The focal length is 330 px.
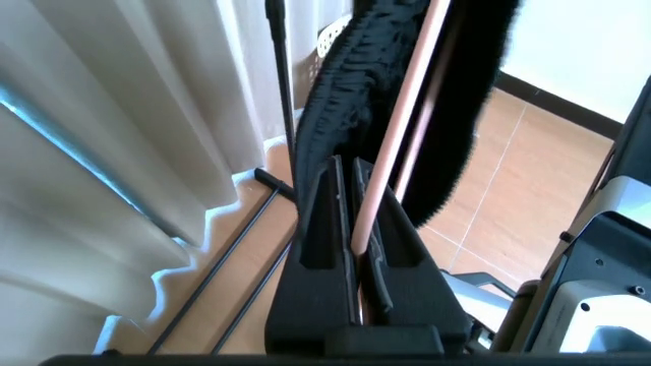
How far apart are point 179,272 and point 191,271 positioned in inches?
1.66

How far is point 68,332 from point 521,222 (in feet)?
4.96

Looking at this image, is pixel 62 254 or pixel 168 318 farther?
pixel 168 318

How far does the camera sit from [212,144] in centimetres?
96.2

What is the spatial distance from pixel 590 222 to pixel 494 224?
1006 mm

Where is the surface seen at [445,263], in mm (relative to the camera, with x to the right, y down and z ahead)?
(444, 291, 1193)

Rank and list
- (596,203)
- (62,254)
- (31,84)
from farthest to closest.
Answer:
(62,254) → (31,84) → (596,203)

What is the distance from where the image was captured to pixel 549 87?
1.43 m

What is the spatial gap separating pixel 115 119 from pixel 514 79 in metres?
1.57

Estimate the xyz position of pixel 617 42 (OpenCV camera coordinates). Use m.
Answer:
(1.047, -0.502, 1.160)

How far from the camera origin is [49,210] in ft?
2.02

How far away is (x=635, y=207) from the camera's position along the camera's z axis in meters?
0.33

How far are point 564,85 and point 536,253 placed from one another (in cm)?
73.3

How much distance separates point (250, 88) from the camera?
3.283ft

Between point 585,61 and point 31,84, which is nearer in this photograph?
point 31,84

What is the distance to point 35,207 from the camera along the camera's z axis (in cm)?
58.7

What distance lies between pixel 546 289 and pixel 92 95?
28.45 inches

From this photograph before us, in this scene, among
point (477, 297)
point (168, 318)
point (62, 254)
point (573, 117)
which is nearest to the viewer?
point (62, 254)

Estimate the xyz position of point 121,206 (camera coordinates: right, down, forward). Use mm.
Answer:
(-459, 53, 751)

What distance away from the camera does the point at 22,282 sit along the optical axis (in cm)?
62.2

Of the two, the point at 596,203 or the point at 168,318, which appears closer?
the point at 596,203

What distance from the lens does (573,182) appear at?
134.7cm

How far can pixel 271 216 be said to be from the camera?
1260mm
